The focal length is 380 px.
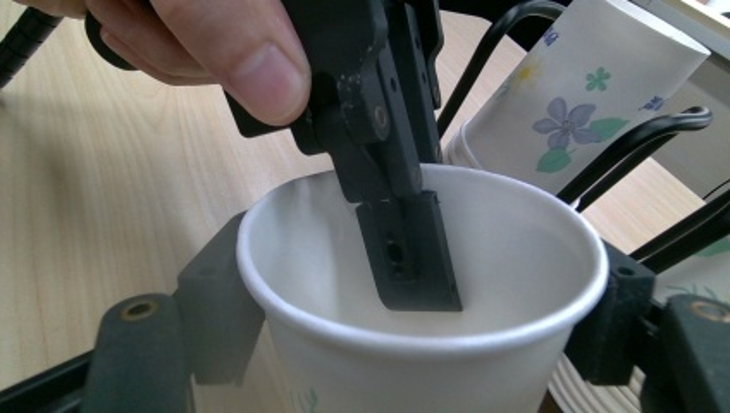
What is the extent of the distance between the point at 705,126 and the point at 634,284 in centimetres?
11.0

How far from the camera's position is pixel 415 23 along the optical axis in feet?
0.384

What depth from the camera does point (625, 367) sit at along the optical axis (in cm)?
7.2

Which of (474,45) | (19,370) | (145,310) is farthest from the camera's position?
(474,45)

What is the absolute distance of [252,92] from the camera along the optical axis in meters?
0.076

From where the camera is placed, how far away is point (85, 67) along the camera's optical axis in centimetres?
22.7

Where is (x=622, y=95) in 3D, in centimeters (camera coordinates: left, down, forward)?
(-9.7, -4.2, 14.0)

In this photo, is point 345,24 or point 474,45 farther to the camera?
point 474,45

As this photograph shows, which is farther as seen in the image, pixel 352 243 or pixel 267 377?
pixel 267 377

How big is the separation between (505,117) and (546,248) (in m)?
0.103

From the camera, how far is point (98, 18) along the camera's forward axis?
0.338ft

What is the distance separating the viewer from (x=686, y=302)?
6.3cm

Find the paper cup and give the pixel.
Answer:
[420, 362]

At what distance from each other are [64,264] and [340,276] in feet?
0.420

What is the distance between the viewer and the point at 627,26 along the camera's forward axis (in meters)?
0.130

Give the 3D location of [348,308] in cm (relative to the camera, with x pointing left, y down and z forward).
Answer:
(0.4, 2.9, 10.4)

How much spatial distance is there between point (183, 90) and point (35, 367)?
17.5 centimetres

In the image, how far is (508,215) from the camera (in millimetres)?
90
